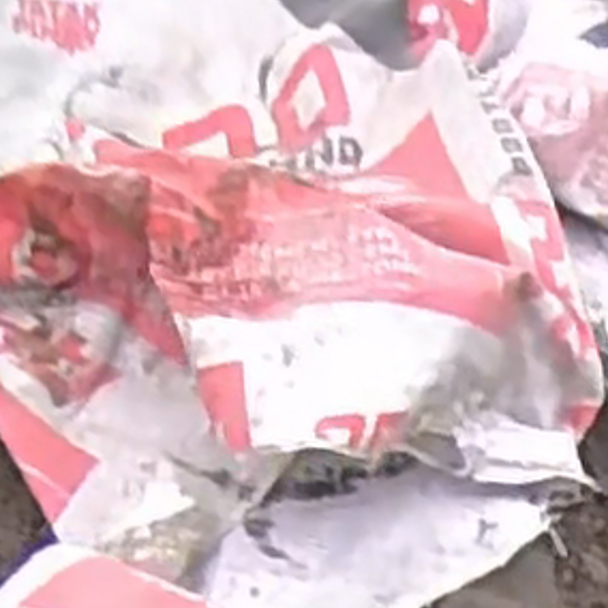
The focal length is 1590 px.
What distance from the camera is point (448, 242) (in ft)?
2.862

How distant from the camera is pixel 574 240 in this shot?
0.966m

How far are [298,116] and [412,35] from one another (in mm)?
88

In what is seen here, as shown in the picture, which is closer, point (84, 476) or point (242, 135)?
point (84, 476)

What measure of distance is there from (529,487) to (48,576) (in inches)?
10.69

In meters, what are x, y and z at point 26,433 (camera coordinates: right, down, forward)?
(-0.149, 0.070, 0.858)

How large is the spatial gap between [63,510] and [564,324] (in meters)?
0.286

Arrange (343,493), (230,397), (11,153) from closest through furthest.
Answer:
(230,397) → (343,493) → (11,153)

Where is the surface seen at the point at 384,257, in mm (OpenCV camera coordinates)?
(41, -23, 808)

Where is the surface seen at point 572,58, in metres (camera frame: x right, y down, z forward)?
(0.169, -0.154, 1.003)

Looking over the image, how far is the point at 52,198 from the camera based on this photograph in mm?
876

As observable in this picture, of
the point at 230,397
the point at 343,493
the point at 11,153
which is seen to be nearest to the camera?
the point at 230,397

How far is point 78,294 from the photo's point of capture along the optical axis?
0.906 m

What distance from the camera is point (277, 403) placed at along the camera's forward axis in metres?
0.766

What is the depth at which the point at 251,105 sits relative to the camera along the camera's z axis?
3.276 ft

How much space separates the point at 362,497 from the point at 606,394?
0.156 m

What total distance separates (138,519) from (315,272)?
0.161m

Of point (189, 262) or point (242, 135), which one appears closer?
point (189, 262)

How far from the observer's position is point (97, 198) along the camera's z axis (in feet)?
2.864

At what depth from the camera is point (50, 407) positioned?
867 millimetres

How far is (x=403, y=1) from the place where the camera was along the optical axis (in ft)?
3.277

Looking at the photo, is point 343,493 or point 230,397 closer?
point 230,397

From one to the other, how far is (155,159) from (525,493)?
10.58 inches
